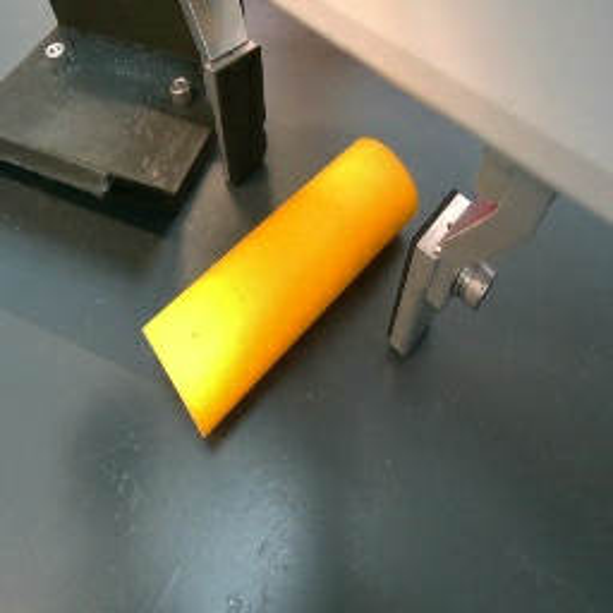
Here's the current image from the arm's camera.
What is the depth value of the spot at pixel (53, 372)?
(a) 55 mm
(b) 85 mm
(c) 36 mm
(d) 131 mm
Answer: d
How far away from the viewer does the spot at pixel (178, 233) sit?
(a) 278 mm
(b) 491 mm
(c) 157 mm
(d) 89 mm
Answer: c
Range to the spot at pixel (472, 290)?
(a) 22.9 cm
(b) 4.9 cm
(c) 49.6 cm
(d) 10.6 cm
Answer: d
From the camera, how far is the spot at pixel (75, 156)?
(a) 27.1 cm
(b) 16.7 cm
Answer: b
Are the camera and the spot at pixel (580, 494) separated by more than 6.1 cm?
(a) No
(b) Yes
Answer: b
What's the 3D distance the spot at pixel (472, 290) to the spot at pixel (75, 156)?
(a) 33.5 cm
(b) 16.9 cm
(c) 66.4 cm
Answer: b
